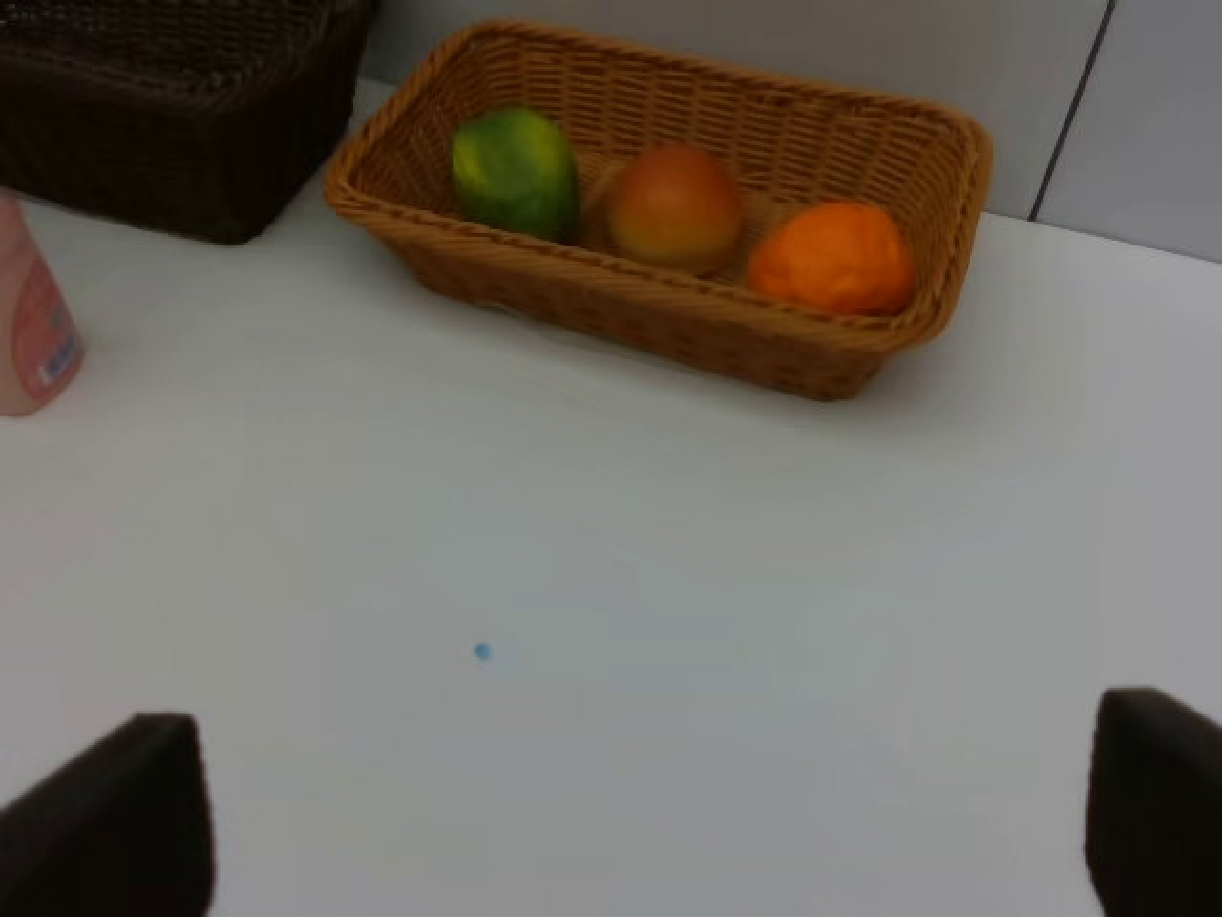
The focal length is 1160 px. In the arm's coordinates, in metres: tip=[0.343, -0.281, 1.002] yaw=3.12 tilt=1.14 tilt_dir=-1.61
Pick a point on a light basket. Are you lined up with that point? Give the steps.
Light basket: pixel (613, 295)
Spot straight below the gripper: below the image
Offset right in the image ≈ 0.014 m
Offset up in the image ≈ 0.327 m
Image right, in the arm's axes = (cos(yaw), sin(yaw)) = (cos(3.12), sin(3.12)) = (-1.000, 0.022)
Image up, in the arm's axes = (-sin(yaw), cos(yaw)) = (-0.022, -1.000)
Move = offset right × image right + offset up × image up = 0.014 × (-1.000, 0.022) + 0.327 × (-0.022, -1.000) = (-0.021, -0.327) m
Goal = tip + move = (0.343, -0.281) + (-0.021, -0.327) = (0.322, -0.608) m
Distance to move = √((-0.021)² + (-0.327)²) = 0.328 m
Lined up (within 0.02 m)? 0.328 ≥ 0.02, so no
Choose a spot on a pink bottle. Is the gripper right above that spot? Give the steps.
Pink bottle: pixel (29, 316)
Spot straight below the gripper: below the image
Offset right in the image ≈ -0.224 m
Offset up in the image ≈ 0.311 m
Image right, in the arm's axes = (cos(yaw), sin(yaw)) = (cos(3.12), sin(3.12)) = (-1.000, 0.022)
Image up, in the arm's axes = (-sin(yaw), cos(yaw)) = (-0.022, -1.000)
Move = offset right × image right + offset up × image up = -0.224 × (-1.000, 0.022) + 0.311 × (-0.022, -1.000) = (0.217, -0.316) m
Goal = tip + move = (0.343, -0.281) + (0.217, -0.316) = (0.560, -0.597) m
Distance to move = √(0.217² + (-0.316)²) = 0.383 m
Lined up (within 0.02 m)? 0.383 ≥ 0.02, so no
